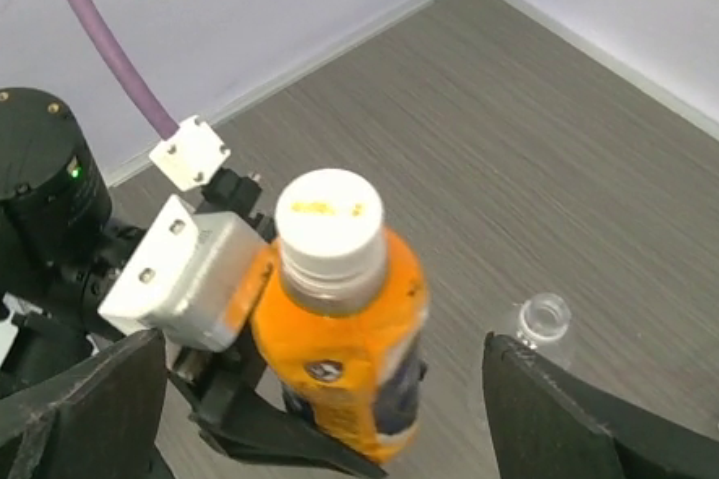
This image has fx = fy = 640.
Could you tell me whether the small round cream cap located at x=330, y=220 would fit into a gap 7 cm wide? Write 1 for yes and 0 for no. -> 1
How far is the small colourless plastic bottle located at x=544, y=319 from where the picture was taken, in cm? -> about 42.6 cm
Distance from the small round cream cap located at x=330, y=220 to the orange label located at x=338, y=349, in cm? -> about 4.7 cm
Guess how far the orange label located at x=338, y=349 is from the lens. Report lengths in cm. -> about 19.7 cm
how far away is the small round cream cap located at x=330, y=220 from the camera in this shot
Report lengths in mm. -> about 170 mm
